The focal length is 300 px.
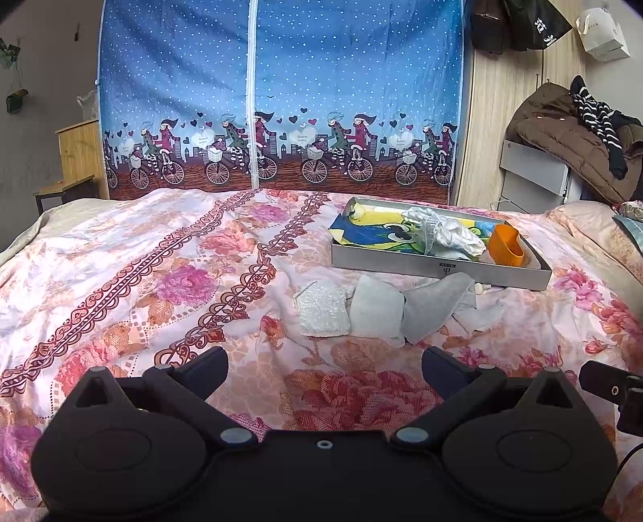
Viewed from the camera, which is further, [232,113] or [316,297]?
[232,113]

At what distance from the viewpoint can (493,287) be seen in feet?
1.252

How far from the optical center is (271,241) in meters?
0.514

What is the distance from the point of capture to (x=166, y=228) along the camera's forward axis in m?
0.535

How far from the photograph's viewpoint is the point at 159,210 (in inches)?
24.48

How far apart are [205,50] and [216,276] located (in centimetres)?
106.6

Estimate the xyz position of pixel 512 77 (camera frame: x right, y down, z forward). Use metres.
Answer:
(0.806, -0.853, 0.891)

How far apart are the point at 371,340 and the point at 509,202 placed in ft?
3.880

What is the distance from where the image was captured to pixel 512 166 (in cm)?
101.6

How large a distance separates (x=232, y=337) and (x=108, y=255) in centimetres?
34.2

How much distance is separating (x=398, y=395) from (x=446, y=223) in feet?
0.946

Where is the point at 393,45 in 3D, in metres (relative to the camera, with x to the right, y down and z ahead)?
(0.260, -0.871, 0.869)

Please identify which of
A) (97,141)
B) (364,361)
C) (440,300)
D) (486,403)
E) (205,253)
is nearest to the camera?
(486,403)

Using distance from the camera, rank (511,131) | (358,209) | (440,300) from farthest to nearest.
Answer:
(511,131)
(358,209)
(440,300)

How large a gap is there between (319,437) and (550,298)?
1.471 feet

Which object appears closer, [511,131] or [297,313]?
[297,313]

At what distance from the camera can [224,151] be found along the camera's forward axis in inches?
43.33

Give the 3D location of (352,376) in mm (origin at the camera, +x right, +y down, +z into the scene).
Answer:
(25, 90, 255)

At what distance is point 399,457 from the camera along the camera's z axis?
0.175ft

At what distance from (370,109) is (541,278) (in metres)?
0.915

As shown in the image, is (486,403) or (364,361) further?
(364,361)

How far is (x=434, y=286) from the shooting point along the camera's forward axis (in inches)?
13.25

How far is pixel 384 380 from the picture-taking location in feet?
0.824
